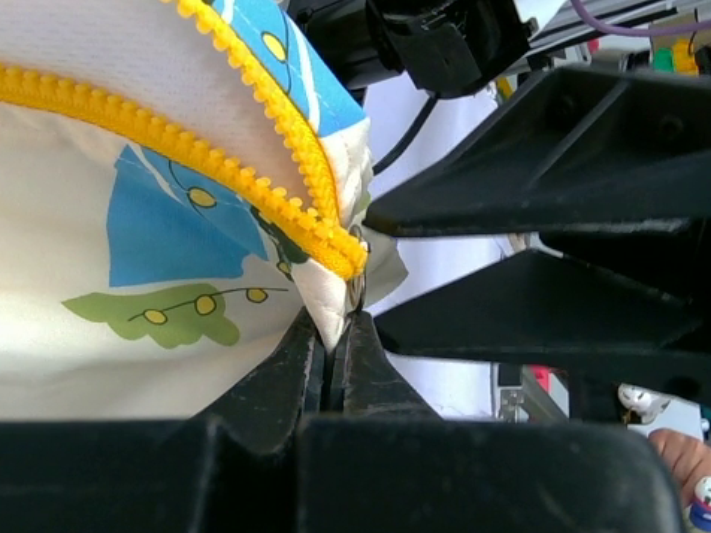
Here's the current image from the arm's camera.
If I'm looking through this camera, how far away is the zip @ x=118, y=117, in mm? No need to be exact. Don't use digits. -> One hundred thirteen millimetres
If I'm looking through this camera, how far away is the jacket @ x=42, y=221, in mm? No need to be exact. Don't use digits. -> One hundred sixty-four millimetres
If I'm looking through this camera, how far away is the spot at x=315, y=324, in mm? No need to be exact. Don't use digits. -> One hundred twenty-six millimetres
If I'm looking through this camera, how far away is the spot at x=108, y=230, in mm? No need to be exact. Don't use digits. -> One hundred sixty-five millimetres
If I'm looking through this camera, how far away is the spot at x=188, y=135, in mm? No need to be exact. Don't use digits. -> One hundred fourteen millimetres
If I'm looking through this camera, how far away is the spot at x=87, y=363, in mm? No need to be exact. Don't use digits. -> One hundred seventy-five millimetres
